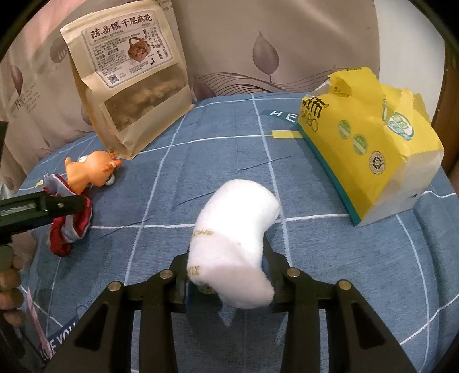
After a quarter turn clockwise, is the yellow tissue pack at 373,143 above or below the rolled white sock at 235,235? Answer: Below.
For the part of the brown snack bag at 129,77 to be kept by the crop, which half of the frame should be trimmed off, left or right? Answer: Right.
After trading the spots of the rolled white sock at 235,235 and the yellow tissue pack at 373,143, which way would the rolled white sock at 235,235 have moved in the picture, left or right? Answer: Right.
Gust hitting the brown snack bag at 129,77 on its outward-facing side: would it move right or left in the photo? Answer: Right.
